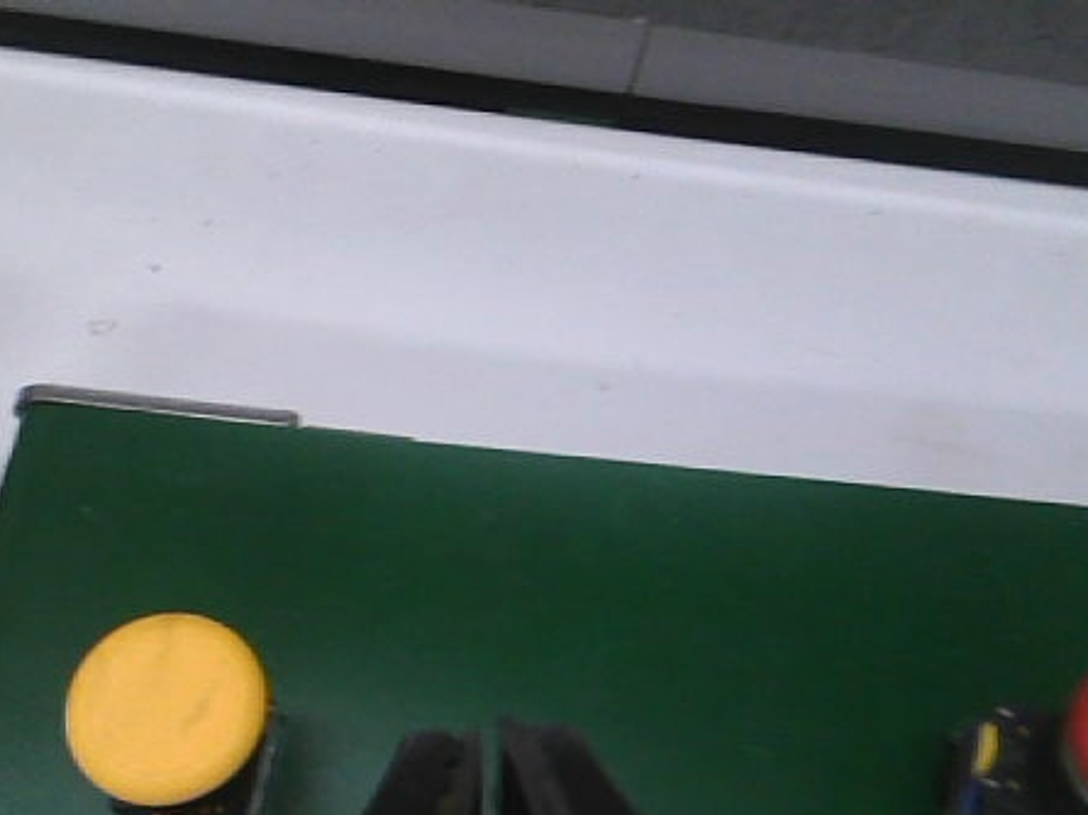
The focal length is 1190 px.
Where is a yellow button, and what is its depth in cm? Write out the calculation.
Position in the image: (167, 701)
Opposite edges: (67, 710), (267, 710)
Size in pixels = 267 - 67 = 200 px
Real size ≈ 4.2 cm
Depth = focal length × real size / size in pixels = 1190 × 4.2 / 200 = 25.0 cm
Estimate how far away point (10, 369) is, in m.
0.413
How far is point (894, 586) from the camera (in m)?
0.335
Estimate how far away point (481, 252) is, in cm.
44.8
